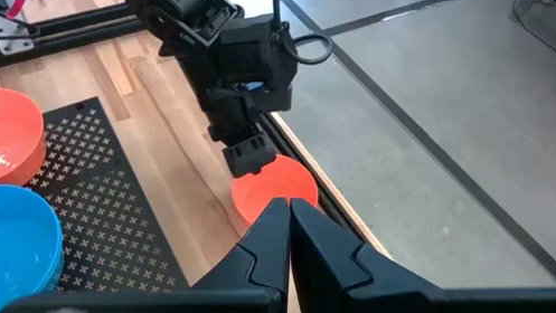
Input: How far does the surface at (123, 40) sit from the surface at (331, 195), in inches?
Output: 19.5
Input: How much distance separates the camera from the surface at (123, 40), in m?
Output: 0.695
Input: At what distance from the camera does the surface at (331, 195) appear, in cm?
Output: 55.4
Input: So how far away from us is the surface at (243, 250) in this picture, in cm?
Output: 7.3
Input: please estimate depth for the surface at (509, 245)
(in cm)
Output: 154.4
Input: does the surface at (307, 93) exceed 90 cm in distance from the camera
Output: yes
